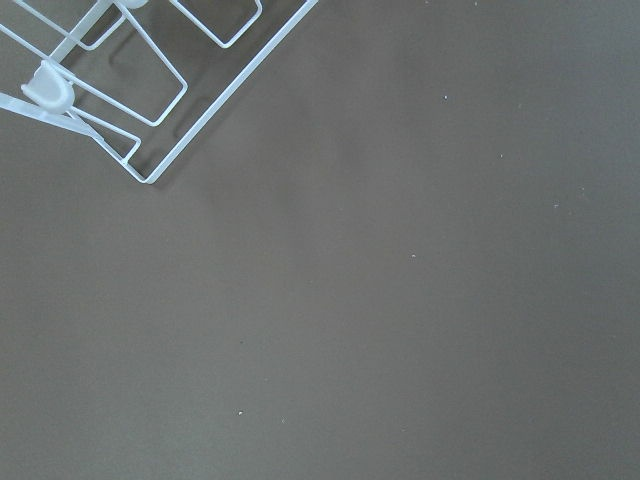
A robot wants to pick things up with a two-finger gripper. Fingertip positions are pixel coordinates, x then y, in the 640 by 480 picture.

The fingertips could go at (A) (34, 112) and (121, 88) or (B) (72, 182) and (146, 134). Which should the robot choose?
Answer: A

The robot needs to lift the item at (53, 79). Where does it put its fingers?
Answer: [[37, 119], [112, 73]]

